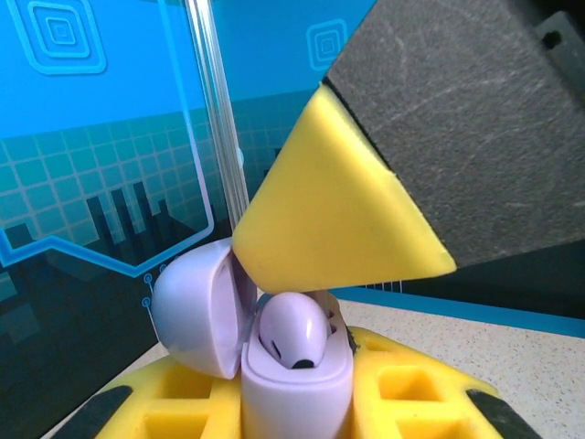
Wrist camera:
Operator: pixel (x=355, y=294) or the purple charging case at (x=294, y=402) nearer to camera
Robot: purple charging case at (x=294, y=402)
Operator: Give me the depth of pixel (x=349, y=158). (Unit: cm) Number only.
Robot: 5.2
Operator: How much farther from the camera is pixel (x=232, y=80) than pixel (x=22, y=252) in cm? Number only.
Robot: 26.0
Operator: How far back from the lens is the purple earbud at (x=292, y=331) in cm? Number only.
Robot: 5.9
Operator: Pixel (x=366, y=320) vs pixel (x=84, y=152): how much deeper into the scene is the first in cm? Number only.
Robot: 9.9
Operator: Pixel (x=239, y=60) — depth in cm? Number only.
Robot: 71.2
